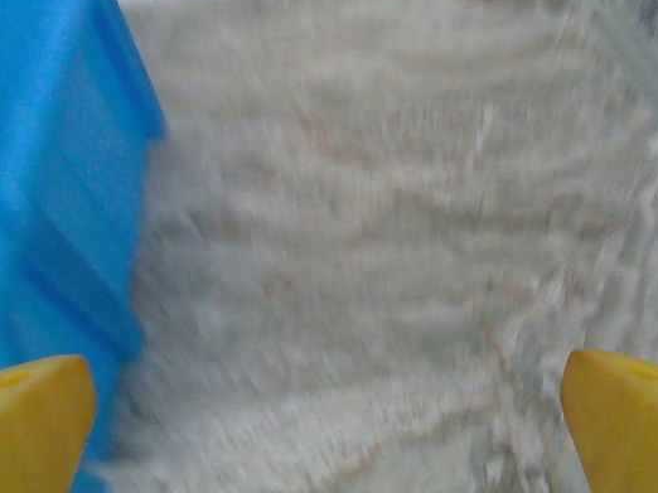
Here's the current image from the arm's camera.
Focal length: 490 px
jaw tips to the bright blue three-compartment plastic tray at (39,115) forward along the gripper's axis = 0.090 m
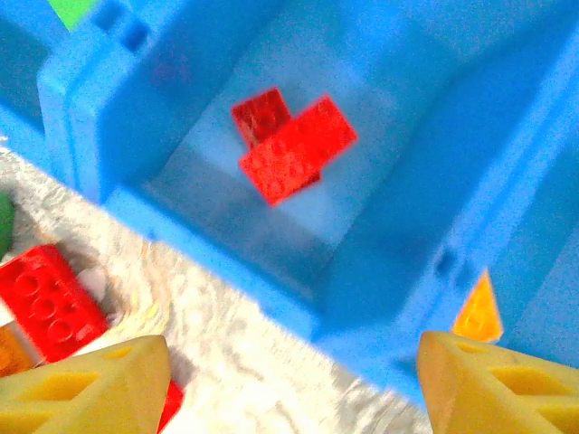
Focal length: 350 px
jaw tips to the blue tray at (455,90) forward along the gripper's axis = 0.179 m
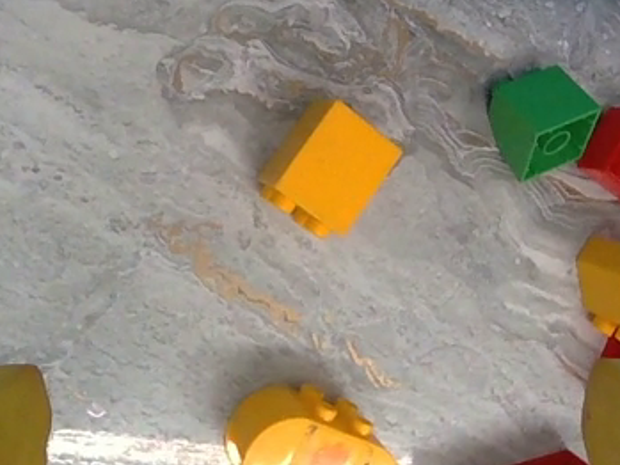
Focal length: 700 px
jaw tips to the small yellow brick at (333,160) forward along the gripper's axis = 0.150 m
